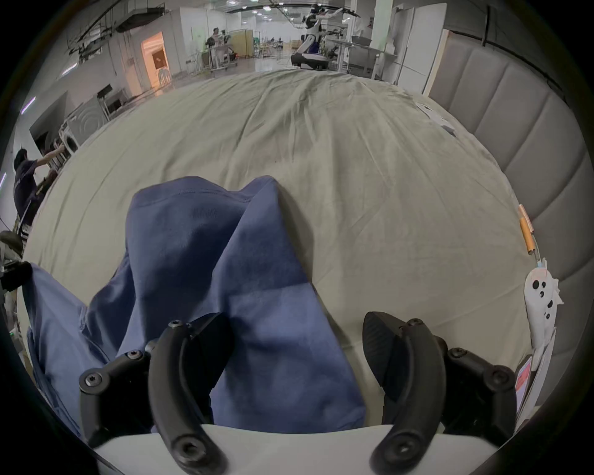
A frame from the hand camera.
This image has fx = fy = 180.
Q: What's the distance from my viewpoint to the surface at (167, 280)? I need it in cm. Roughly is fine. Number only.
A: 10
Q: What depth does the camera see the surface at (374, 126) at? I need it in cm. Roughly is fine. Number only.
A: 21
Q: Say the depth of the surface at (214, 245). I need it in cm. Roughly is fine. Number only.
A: 12
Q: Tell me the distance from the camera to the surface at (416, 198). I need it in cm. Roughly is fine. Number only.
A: 15
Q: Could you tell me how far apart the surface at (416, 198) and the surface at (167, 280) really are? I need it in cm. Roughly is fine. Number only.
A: 23
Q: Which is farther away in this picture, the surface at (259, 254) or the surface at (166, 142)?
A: surface at (166, 142)
